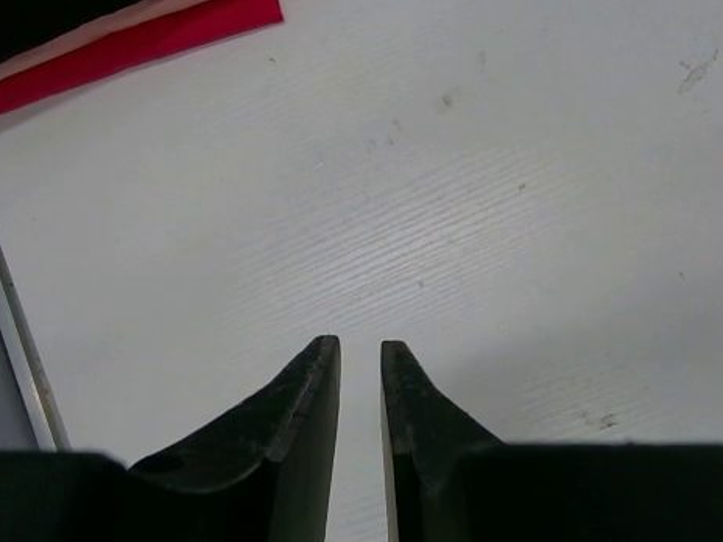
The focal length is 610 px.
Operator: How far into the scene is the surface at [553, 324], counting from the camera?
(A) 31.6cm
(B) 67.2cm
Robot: A
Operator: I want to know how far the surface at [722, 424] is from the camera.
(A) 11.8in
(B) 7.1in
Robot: A
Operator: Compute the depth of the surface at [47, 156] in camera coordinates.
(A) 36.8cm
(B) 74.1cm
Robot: A
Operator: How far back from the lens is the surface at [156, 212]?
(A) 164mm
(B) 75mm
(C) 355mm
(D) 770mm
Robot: C
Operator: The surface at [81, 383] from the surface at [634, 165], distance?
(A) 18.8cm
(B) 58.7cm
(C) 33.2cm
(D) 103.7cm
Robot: C
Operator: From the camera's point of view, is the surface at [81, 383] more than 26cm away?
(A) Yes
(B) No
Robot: A
